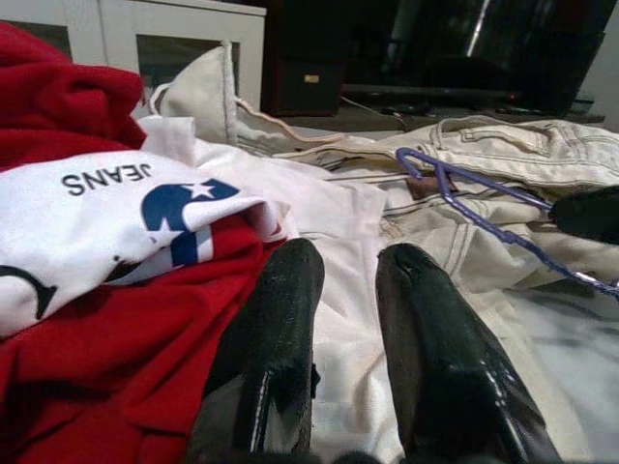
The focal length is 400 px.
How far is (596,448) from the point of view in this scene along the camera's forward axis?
18.7cm

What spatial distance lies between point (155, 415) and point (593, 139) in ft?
1.347

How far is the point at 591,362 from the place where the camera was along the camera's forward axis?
0.773 feet

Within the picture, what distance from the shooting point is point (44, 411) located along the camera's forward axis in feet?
0.391

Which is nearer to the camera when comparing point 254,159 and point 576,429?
point 576,429

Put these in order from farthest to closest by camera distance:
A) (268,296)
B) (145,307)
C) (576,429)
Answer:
(576,429) → (145,307) → (268,296)

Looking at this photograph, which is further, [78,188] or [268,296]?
[78,188]

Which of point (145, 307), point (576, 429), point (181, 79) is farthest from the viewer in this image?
point (181, 79)

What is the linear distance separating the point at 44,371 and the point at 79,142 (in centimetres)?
8.9

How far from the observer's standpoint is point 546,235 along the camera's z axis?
293 mm

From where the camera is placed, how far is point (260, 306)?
7.0cm

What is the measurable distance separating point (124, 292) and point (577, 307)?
0.286 meters

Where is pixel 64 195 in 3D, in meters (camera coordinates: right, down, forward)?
(-0.082, -0.013, 0.132)

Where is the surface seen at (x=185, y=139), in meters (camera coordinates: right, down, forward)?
(-0.075, -0.056, 0.239)

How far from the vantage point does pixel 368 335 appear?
19.0 cm

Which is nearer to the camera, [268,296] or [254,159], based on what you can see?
[268,296]

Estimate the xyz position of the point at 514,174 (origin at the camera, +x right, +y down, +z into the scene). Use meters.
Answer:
(0.166, -0.048, 0.321)

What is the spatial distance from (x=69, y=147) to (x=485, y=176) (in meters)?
0.292

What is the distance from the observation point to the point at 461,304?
0.235 ft

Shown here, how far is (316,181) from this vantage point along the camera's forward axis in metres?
0.295

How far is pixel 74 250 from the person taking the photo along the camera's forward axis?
0.122 m

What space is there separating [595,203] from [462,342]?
214 mm

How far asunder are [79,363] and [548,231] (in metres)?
0.309
